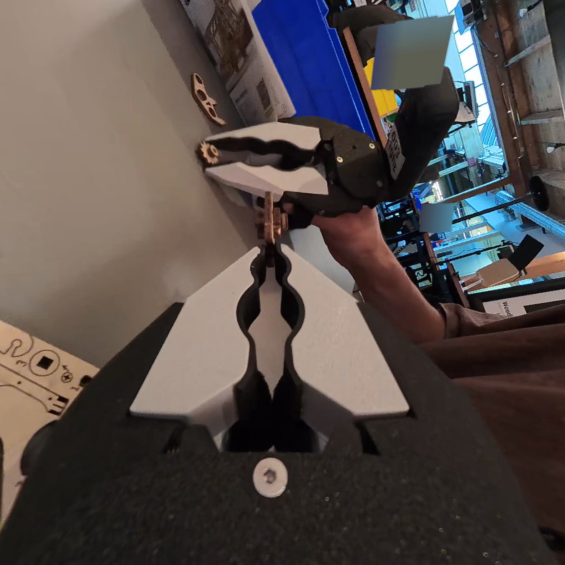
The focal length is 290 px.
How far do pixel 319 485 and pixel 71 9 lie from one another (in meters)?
0.257

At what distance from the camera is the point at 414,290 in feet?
1.239

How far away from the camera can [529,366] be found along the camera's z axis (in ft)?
1.002

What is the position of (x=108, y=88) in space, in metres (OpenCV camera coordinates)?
(-0.105, -0.117, 0.167)

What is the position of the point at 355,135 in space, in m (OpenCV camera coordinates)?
(0.067, -0.138, 0.266)

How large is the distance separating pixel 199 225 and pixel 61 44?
0.119 m

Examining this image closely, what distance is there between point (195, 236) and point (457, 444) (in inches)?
7.10

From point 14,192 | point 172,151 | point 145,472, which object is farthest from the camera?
point 172,151

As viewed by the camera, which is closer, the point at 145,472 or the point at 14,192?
the point at 145,472

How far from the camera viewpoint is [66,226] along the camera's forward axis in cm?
12.6

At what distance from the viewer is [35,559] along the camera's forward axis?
0.134 ft

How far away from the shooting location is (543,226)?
484.3 cm

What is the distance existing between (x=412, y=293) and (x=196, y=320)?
0.345 m

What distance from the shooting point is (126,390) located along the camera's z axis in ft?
0.222

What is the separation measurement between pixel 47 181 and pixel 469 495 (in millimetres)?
177

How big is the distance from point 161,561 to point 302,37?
1.662ft

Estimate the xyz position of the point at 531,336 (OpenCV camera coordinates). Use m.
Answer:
(0.261, 0.056, 0.311)

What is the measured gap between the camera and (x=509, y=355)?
312mm

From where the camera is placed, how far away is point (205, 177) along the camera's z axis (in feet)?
0.744

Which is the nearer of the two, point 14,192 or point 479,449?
point 479,449

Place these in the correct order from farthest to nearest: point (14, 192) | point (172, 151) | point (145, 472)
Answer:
point (172, 151) → point (14, 192) → point (145, 472)

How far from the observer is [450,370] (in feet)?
1.107
